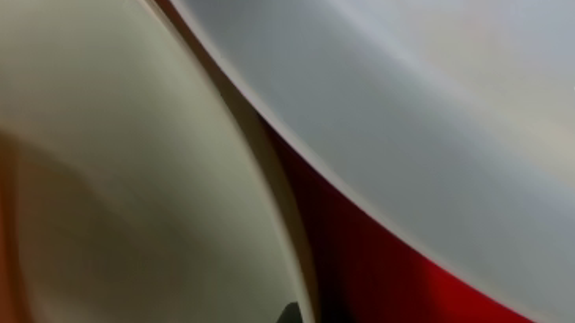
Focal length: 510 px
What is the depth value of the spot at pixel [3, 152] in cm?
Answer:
11.7
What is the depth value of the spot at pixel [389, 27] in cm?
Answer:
7.2
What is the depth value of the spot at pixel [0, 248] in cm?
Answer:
12.3
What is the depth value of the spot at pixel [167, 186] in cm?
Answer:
10.3
